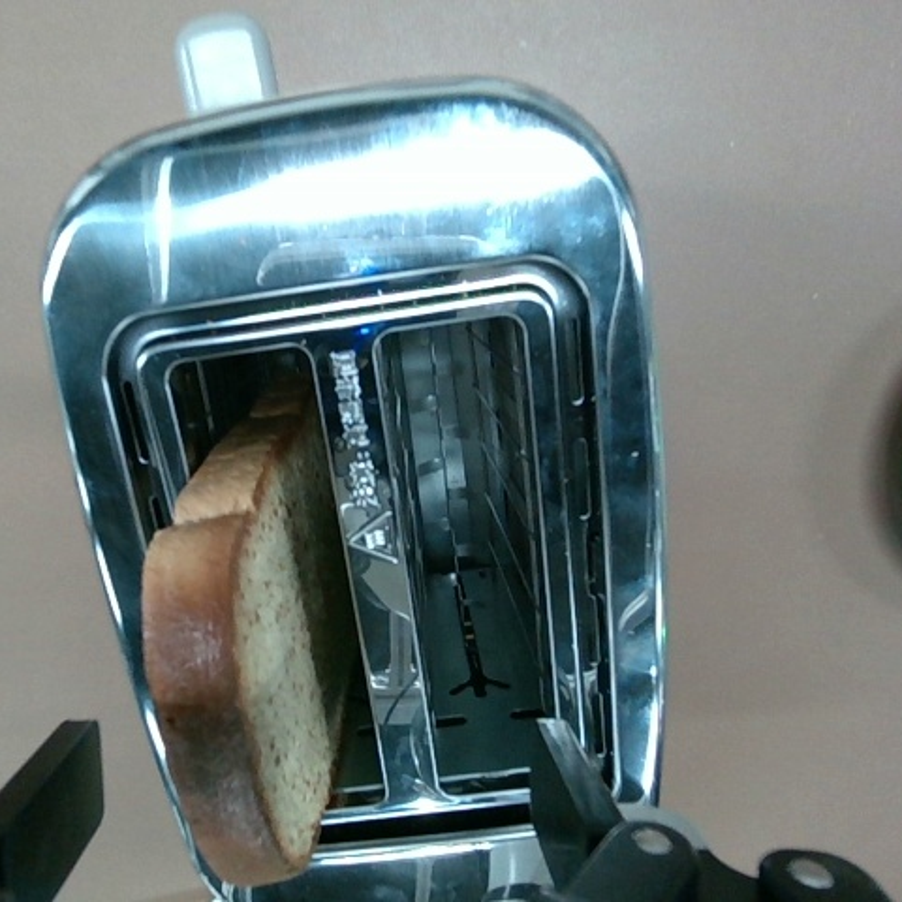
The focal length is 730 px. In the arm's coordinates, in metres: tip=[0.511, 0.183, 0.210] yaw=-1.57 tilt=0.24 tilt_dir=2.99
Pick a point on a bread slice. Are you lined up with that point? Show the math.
Bread slice: pixel (252, 669)
Where the gripper would land: (339, 591)
Gap right in the image ≈ -0.014 m
Gap up in the image ≈ 0.017 m, ignoring height (the point only appears below the landing spot because of the viewpoint)
Image right, in the arm's axes = (cos(yaw), sin(yaw)) = (cos(-1.57), sin(-1.57)) = (0.001, -1.000)
Image up, in the arm's axes = (-sin(yaw), cos(yaw)) = (1.000, 0.001)
Move = gap right × image right + gap up × image up = -0.014 × (0.001, -1.000) + 0.017 × (1.000, 0.001) = (0.017, 0.014) m
New position = tip + move = (0.511, 0.183) + (0.017, 0.014) = (0.528, 0.197) m
Length of the move = √(0.017² + 0.014²) = 0.022 m
Lined up (within 0.02 m)? 0.022 ≥ 0.02, so no
